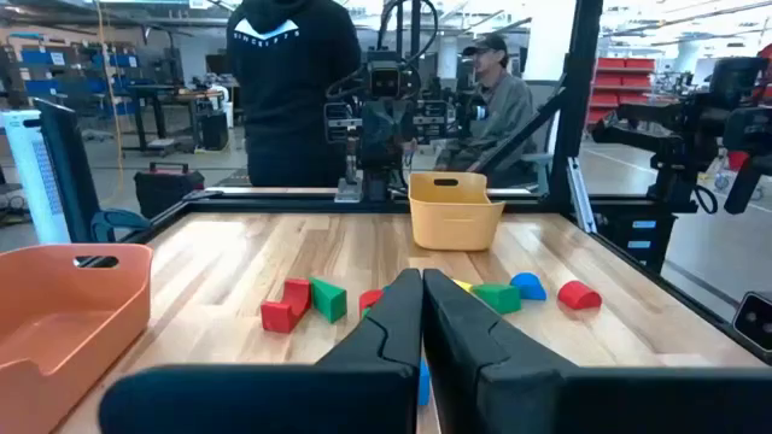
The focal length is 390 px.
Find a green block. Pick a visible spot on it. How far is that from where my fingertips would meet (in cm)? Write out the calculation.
Where the fingertips would meet: at (424, 289), depth ≈ 11.0 cm
Green block: at (328, 295), depth ≈ 41.2 cm
Ahead = object depth − fingertip depth = 41.2 − 11.0 = 30.2 cm
Right of the fingertips ≈ -7.3 cm
Down from the fingertips ≈ 6.0 cm
Distance = √(ahead² + right² + down²) = √(30.2² + (-7.3)² + 6.0²) = 31.6 cm
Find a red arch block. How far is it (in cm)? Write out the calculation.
Location: (282, 314)
Edge pixels: (265, 328), (309, 284)
Apparent size = √((309 − 265)² + (328 − 284)²) = 62 px
Real size ≈ 6.6 cm
Distance = focal length × real size ÷ apparent size = 390 × 6.6 ÷ 62 = 41.5 cm
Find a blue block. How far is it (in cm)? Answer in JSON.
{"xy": [526, 282], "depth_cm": 46.7}
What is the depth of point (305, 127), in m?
1.03
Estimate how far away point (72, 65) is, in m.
4.10
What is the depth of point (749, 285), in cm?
209.5
